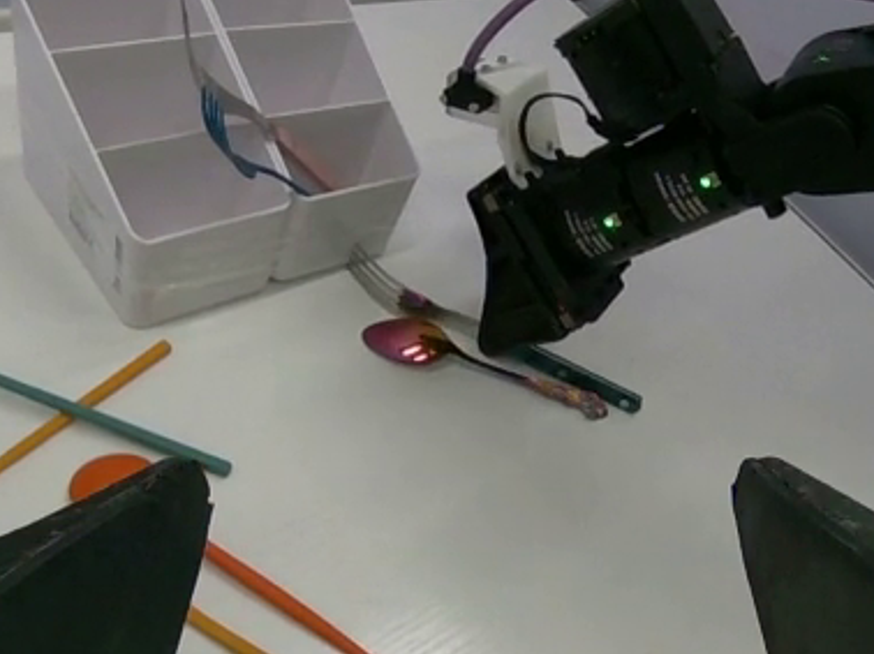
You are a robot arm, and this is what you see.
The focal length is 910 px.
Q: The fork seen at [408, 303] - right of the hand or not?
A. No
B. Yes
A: A
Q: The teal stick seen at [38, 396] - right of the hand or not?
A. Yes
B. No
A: B
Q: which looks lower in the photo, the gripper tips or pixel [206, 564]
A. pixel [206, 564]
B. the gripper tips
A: A
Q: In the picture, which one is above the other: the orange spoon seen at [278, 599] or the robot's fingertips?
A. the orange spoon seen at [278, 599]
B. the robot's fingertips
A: B
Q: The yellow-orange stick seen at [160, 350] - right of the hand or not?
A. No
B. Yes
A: A
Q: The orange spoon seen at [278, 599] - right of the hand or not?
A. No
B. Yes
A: A
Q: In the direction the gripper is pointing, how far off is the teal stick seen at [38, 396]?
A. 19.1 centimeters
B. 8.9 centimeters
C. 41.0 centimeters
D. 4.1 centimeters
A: A
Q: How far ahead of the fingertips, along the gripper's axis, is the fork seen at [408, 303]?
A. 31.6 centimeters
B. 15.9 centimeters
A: A
